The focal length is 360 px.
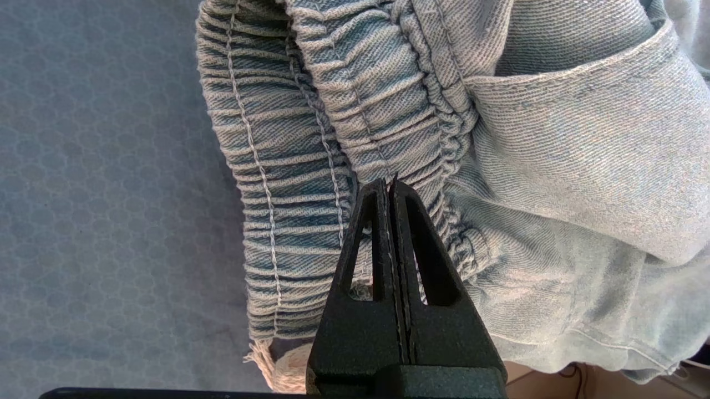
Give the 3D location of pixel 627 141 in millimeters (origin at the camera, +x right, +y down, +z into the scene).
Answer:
(87, -20, 114)

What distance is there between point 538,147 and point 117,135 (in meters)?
0.152

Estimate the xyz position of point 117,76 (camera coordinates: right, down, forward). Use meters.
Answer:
(-0.090, -0.049, 0.135)

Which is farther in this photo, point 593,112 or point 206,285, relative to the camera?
point 206,285

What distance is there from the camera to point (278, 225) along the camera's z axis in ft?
0.412

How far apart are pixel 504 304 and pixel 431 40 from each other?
15.1 cm

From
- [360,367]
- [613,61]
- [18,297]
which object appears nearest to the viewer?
[360,367]

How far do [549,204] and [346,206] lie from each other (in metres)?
0.077

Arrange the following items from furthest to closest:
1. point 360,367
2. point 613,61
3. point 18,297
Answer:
point 18,297 → point 613,61 → point 360,367

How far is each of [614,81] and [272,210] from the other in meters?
0.111

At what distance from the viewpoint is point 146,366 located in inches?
6.32

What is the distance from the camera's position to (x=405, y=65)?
4.21 inches

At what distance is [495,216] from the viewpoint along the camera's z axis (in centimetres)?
16.1

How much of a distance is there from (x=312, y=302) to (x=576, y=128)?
106mm

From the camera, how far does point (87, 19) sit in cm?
12.9

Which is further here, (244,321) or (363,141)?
(244,321)

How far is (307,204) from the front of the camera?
0.413 ft

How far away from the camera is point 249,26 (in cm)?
11.2

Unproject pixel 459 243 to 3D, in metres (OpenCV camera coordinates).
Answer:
(0.044, 0.017, 0.153)

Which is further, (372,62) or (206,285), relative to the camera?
(206,285)

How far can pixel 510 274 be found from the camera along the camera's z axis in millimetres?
169

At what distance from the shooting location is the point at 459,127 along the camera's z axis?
4.76 inches

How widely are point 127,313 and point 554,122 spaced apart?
0.177 meters
